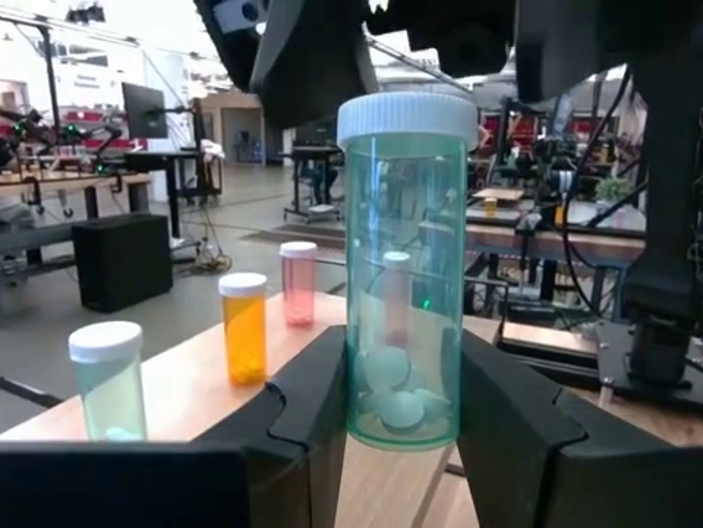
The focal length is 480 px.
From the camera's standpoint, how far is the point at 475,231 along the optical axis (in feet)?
5.211

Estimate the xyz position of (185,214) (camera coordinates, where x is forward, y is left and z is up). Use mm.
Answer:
(5286, 1836, 542)

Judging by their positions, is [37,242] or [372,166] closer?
[372,166]

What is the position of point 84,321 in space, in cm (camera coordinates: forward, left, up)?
(301.4, 168.8, -36.6)

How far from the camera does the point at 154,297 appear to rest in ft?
11.203

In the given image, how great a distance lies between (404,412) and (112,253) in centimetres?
338.5

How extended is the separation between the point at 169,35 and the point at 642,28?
19.438 feet

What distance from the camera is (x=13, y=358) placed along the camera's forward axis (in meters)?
2.511

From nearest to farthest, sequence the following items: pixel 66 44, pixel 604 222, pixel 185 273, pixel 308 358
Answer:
pixel 308 358 → pixel 604 222 → pixel 185 273 → pixel 66 44

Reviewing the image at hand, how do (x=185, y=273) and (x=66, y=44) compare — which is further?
(x=66, y=44)

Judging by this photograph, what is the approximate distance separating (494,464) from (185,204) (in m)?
5.843

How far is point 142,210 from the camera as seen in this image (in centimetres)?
388.4

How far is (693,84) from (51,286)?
4151mm

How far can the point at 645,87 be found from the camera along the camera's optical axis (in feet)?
1.639

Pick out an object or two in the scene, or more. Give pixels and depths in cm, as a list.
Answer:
- green bottle (402, 272): 9.0 cm
- shelf (205, 385): 27.4 cm

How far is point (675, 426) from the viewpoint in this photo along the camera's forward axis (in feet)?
1.586

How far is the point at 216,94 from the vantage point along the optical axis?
5.717 m

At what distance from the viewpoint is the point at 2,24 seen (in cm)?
407.5
